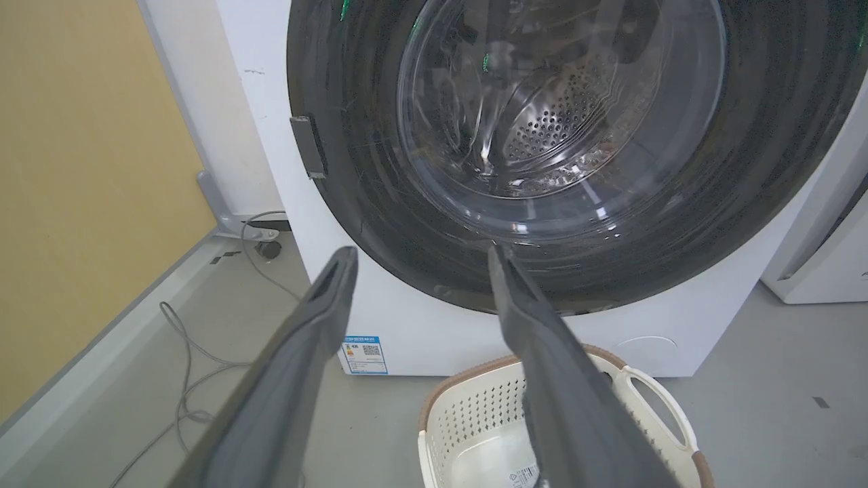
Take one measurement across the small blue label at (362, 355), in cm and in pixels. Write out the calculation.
Real span ≈ 6.9 cm
Edges: (344, 355), (383, 355)
Apparent span = 383 - 344 = 39 px
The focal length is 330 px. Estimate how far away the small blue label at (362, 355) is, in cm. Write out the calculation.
Distance = focal length · real span / apparent span = 330 · 6.9 / 39 = 58.4 cm
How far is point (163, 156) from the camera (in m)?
0.822
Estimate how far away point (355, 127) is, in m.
0.328
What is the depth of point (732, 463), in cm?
45.7
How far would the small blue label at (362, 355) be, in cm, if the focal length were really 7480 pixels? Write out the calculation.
Distance = focal length · real span / apparent span = 7480 · 6.9 / 39 = 1323.4 cm
